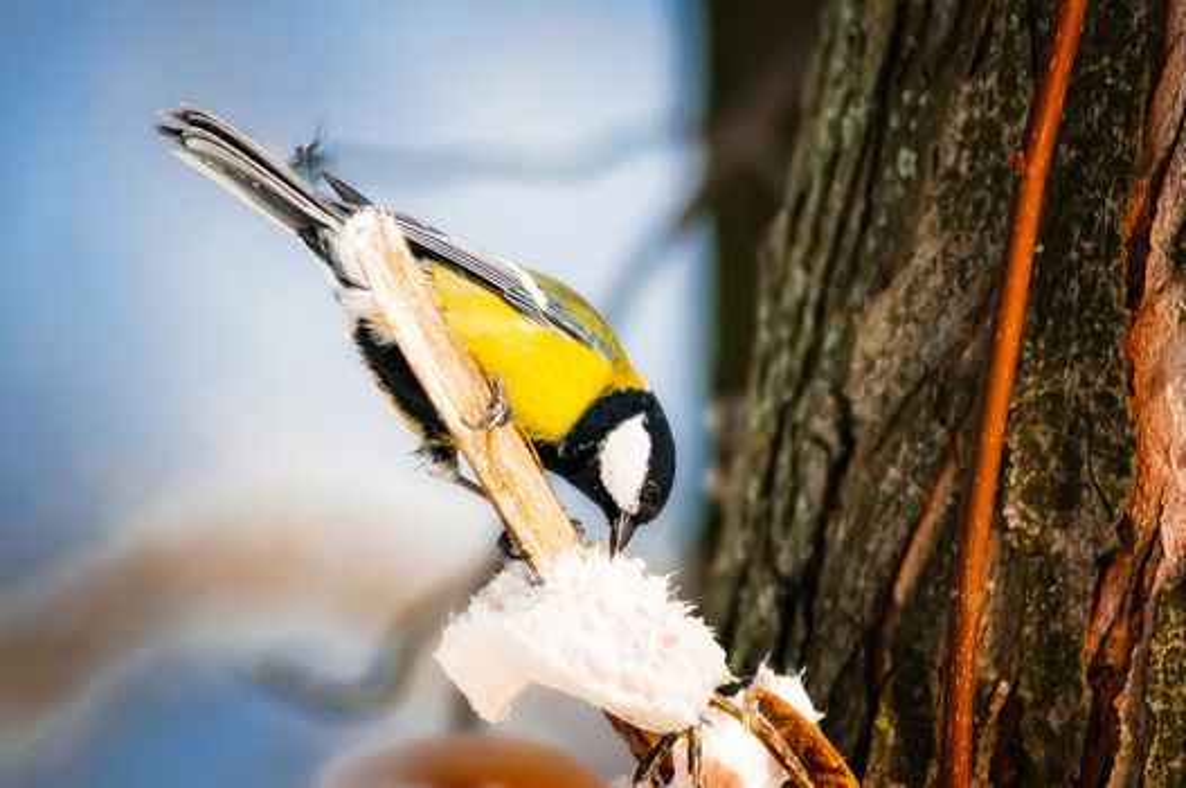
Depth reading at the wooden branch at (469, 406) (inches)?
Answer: 13.7
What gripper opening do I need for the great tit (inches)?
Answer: 1.8
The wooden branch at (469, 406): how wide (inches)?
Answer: 0.4
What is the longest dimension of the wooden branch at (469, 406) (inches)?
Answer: 4.3
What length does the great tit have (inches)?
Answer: 5.8
